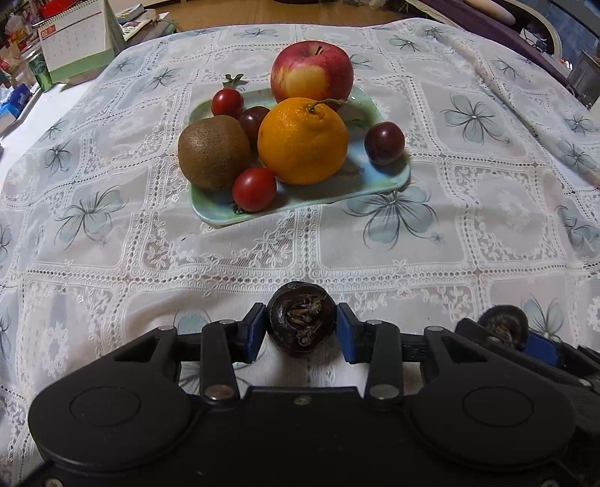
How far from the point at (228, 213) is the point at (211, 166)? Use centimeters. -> 3.8 cm
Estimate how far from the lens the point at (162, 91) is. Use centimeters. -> 28.6 cm
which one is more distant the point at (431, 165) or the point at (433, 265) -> The point at (431, 165)
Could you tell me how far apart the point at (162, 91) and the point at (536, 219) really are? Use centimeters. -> 45.9 cm
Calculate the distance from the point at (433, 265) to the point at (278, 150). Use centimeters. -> 14.0 cm
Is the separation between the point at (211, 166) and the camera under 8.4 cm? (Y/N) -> N
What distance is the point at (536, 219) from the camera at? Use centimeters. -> 21.3 cm
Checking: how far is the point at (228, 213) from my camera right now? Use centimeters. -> 20.5 cm
